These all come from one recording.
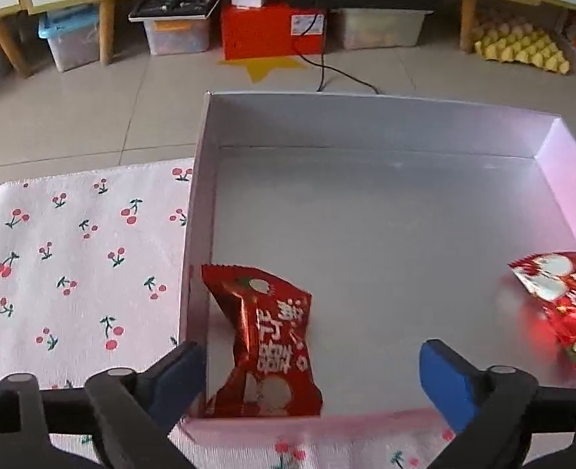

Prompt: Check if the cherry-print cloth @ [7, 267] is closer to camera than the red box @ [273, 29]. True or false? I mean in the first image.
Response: true

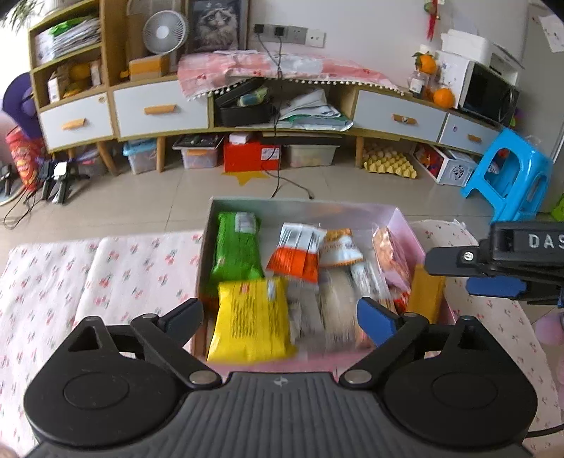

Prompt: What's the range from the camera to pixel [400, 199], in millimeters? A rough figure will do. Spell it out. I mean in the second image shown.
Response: one thousand five millimetres

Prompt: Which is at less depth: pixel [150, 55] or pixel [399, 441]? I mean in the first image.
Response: pixel [399, 441]

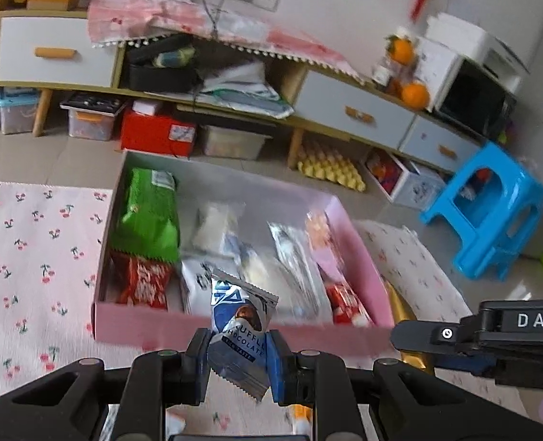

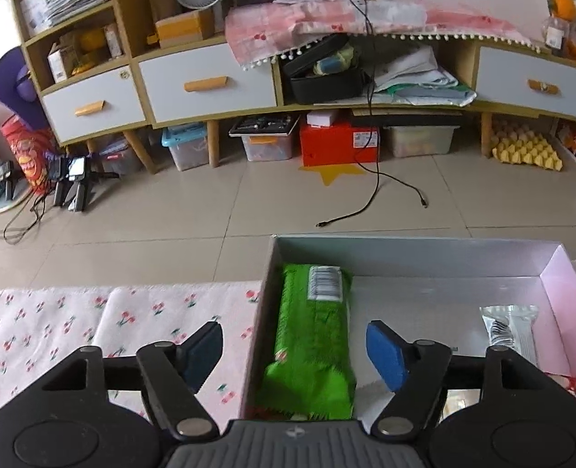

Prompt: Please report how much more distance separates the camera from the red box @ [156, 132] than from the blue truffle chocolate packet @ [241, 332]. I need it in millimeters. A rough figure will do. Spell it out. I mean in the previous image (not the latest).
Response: eight hundred seventy-eight millimetres

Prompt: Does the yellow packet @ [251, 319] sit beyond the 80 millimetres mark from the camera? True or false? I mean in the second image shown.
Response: true

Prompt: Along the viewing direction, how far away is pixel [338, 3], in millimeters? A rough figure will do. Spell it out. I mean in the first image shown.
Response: eight hundred eighty-eight millimetres

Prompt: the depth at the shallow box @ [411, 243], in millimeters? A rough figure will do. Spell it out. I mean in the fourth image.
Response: two hundred forty-five millimetres

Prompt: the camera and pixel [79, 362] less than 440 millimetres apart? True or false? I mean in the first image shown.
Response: true

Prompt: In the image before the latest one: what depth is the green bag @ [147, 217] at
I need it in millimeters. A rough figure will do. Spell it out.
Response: two hundred sixty-seven millimetres

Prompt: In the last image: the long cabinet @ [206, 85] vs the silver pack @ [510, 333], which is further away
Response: the long cabinet

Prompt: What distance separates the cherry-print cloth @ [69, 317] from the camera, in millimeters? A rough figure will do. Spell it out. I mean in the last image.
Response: two hundred seventy-two millimetres

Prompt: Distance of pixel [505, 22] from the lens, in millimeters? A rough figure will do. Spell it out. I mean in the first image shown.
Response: one thousand eighty-two millimetres

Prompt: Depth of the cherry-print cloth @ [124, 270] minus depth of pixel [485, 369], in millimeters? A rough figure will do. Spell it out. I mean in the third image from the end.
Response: two hundred nineteen millimetres

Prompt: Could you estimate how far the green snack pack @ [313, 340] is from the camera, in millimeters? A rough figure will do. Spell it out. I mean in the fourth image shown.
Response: one hundred eighty-five millimetres

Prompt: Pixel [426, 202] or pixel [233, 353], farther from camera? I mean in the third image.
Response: pixel [426, 202]

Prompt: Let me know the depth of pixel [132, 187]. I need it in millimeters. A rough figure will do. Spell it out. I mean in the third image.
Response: two hundred eighty-nine millimetres

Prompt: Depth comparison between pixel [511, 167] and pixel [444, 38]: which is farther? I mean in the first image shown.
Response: pixel [444, 38]

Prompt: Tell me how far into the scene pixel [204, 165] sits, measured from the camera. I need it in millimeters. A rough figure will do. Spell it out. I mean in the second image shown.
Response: one thousand nineteen millimetres

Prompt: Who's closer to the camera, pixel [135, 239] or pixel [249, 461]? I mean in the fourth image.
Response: pixel [249, 461]

